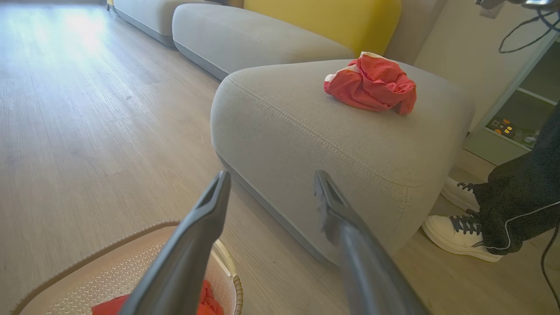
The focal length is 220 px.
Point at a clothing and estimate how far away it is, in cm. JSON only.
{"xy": [372, 85], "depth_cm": 43.0}
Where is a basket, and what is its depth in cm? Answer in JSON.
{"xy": [102, 278], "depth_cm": 36.2}
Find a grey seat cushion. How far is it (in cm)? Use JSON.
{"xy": [239, 40], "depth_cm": 105.5}
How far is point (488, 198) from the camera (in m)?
0.64
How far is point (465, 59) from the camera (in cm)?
129.7
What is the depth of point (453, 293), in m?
0.58
